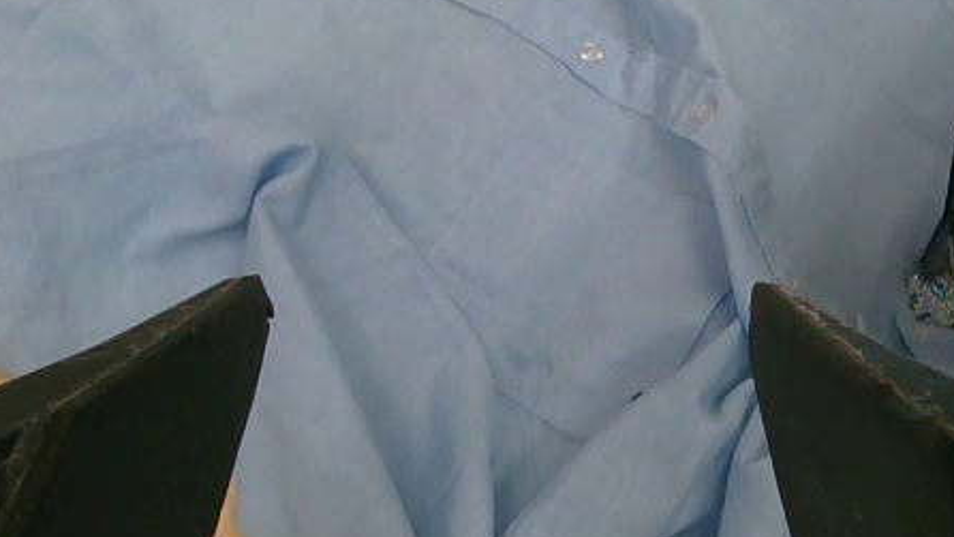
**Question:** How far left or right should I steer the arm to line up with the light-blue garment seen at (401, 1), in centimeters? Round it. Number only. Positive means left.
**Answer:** +6

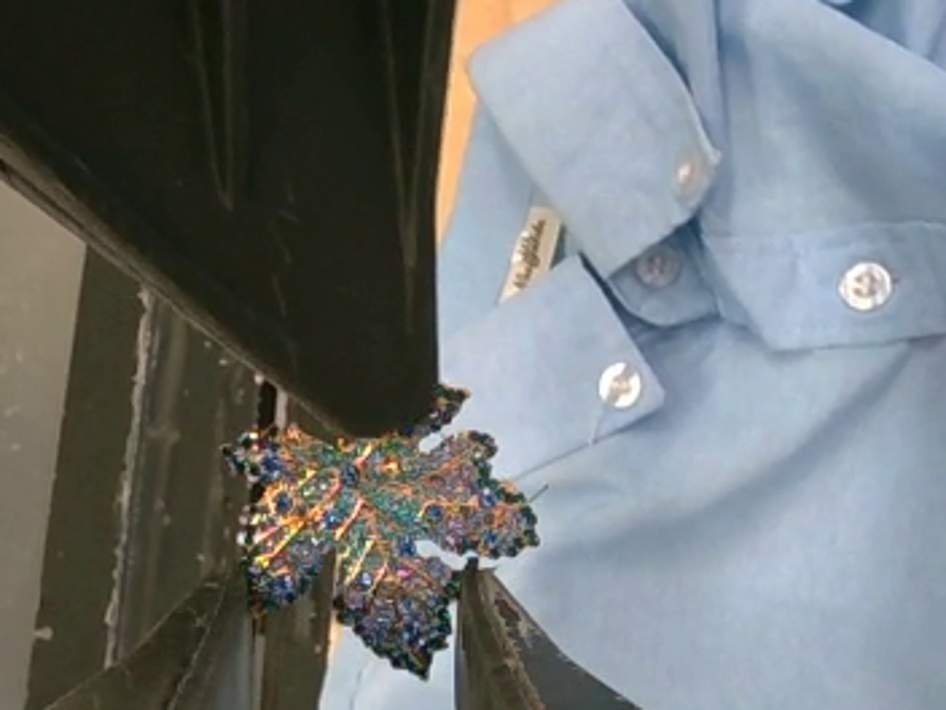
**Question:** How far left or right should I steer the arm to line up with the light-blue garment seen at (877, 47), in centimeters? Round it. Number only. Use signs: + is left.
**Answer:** -11

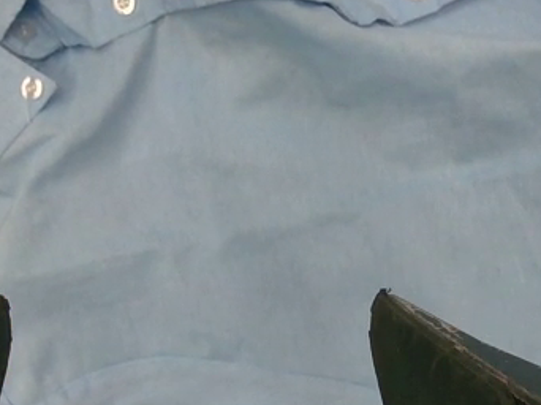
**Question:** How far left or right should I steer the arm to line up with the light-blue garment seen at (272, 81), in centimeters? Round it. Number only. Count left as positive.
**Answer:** -4

